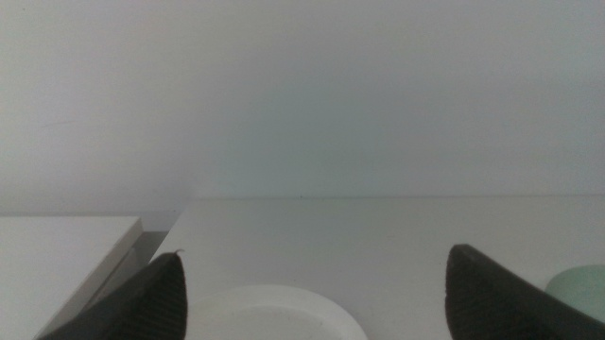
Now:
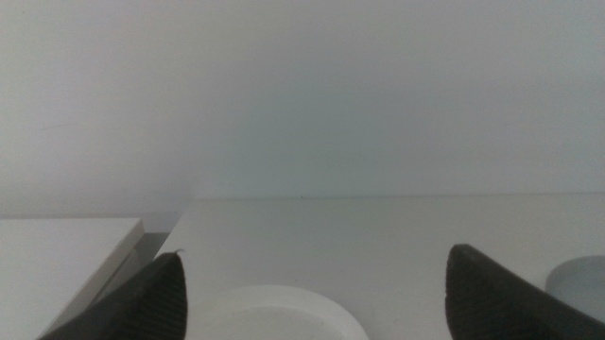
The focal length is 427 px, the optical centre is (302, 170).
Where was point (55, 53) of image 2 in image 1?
[54, 50]
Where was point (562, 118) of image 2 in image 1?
[563, 119]
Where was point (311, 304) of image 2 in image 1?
[310, 304]
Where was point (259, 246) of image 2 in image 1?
[258, 245]
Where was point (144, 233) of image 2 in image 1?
[142, 232]
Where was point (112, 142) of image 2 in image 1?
[110, 140]
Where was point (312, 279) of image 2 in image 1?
[311, 279]
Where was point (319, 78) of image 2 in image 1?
[320, 78]
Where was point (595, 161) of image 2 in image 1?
[595, 163]
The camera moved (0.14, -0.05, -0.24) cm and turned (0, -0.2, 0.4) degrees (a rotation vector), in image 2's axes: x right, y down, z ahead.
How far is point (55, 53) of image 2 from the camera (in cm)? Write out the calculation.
In image 1: (54, 50)
Lens distortion: small
Without the rotation = (54, 50) rotated by (0, 0.2, -0.4) degrees = (55, 52)
Parallax in y = 52 - 53 = -1 px, too small to triangulate
Estimated depth: about 59.5 cm
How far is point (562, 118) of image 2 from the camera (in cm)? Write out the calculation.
In image 1: (563, 119)
Lens distortion: small
Without the rotation = (563, 119) rotated by (0, 0.2, -0.4) degrees = (565, 117)
Parallax in x = 565 - 562 = 3 px, too small to triangulate
Estimated depth: about 61.0 cm
